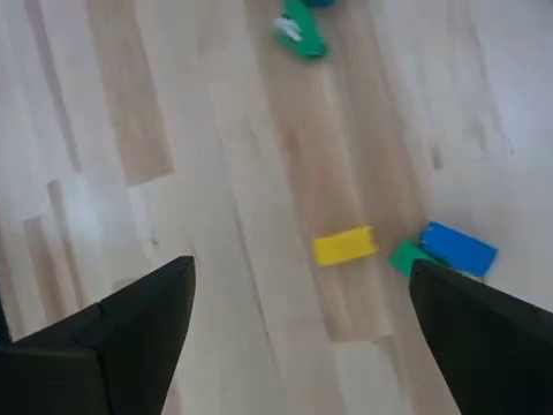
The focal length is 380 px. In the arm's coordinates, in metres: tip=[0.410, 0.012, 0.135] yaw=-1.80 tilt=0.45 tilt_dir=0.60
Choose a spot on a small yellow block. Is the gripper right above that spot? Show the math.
Small yellow block: pixel (349, 246)
Spot straight below the gripper: (357, 226)
Gap right in the picture ≈ -0.004 m
Gap up in the picture ≈ -0.012 m
Picture right, in the arm's axes = (cos(yaw), sin(yaw)) = (cos(-1.80), sin(-1.80)) = (-0.227, -0.974)
Picture up, in the arm's axes = (-sin(yaw), cos(yaw)) = (0.974, -0.227)
Move = gap right × picture right + gap up × picture up = -0.004 × (-0.227, -0.974) + (-0.012) × (0.974, -0.227) = (-0.011, 0.007) m
Goal = tip + move = (0.410, 0.012) + (-0.011, 0.007) = (0.399, 0.019) m
Distance to move = √((-0.011)² + 0.007²) = 0.013 m
Lined up (within 0.02 m)? 0.013 < 0.02, so yes
